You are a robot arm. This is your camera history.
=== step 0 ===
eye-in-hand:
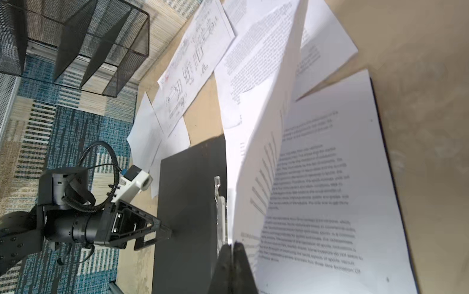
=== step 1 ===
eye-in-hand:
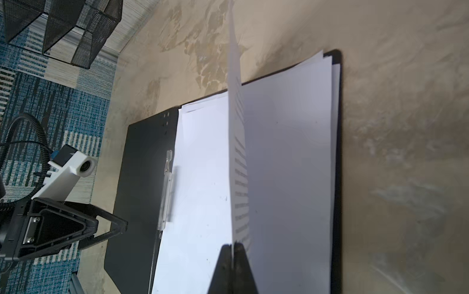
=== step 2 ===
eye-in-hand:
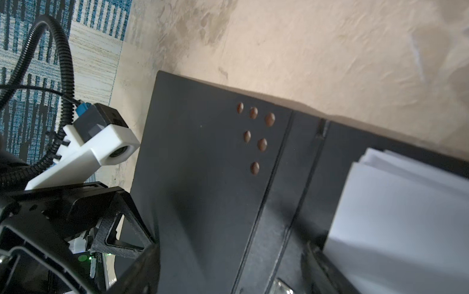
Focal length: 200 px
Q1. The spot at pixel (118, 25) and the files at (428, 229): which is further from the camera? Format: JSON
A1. {"value": "spot at pixel (118, 25)"}

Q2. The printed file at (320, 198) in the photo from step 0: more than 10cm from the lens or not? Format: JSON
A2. {"value": true}

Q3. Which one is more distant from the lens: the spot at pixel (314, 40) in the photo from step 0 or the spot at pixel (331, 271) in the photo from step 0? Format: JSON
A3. {"value": "spot at pixel (314, 40) in the photo from step 0"}

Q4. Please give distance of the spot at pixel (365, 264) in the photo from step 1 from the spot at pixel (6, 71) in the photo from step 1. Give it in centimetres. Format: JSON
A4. {"value_cm": 93.8}

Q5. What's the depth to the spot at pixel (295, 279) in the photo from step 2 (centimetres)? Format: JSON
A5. {"value_cm": 10.2}

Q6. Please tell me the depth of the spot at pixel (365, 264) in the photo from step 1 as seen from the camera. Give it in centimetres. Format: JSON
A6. {"value_cm": 12.5}

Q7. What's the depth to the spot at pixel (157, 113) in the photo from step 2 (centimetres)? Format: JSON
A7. {"value_cm": 26.1}

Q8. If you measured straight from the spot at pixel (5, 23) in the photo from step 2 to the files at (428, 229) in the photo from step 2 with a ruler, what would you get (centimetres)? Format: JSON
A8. {"value_cm": 70.5}

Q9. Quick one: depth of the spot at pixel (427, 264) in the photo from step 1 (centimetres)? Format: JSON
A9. {"value_cm": 10.7}

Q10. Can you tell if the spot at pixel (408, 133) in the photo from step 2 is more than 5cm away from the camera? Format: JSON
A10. {"value": true}

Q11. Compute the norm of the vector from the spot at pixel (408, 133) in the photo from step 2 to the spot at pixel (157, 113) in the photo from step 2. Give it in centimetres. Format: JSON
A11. {"value_cm": 25.1}

